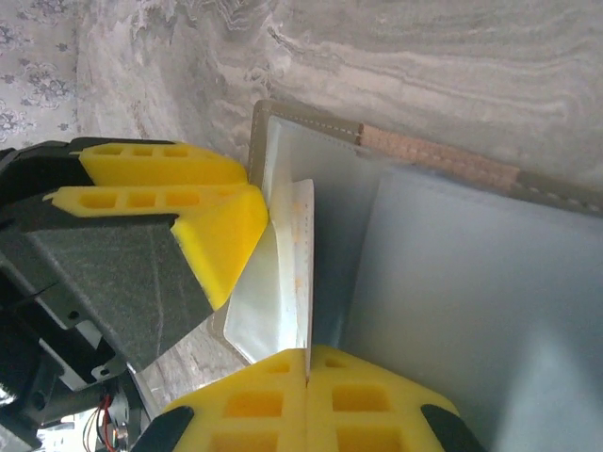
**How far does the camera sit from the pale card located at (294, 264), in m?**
0.126 meters.

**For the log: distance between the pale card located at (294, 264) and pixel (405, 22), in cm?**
7.8 centimeters.

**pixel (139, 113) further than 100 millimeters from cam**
Yep.

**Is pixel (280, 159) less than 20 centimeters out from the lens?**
Yep.

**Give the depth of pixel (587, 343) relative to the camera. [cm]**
6.3 centimeters.

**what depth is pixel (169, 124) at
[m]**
0.226 meters.

